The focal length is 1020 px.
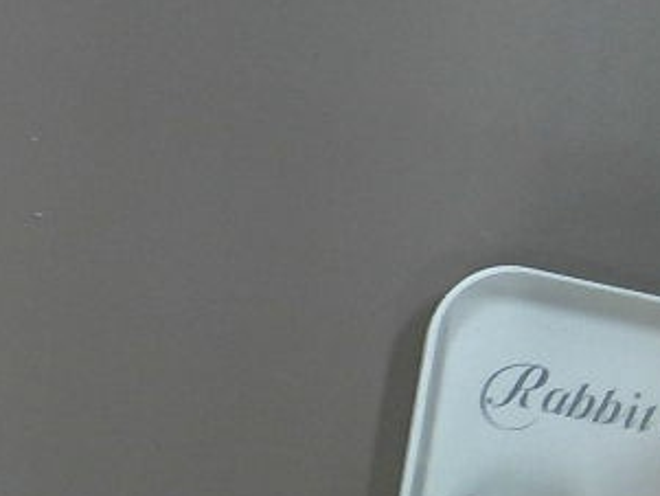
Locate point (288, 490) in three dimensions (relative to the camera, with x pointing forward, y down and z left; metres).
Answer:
(0.382, 0.091, 0.016)

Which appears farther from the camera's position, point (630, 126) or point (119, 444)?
point (630, 126)

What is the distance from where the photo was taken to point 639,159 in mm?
446

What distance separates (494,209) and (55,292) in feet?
0.585

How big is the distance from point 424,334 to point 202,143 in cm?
11.4

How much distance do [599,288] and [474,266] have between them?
0.049 meters

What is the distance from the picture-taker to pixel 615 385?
41.9 centimetres

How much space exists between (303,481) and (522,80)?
0.186 meters

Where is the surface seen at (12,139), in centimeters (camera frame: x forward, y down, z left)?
(36.7, -4.0, 11.7)

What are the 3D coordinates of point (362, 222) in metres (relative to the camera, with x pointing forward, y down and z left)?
(0.405, -0.010, -0.013)

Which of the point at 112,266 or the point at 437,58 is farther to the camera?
the point at 437,58

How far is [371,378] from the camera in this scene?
398 mm

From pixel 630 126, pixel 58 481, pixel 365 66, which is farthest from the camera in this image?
pixel 630 126

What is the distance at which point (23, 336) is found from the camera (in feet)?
1.181

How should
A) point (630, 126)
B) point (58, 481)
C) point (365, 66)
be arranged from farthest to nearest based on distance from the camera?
point (630, 126) > point (365, 66) > point (58, 481)

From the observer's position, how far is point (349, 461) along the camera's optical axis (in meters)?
0.391

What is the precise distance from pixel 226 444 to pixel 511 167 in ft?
0.529

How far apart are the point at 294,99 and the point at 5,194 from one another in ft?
0.386

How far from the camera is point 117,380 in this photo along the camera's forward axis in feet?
1.208

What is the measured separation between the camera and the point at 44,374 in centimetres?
36.1

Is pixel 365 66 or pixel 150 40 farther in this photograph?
pixel 365 66

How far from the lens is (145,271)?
376 mm

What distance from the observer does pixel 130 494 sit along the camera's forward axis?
36.4 cm
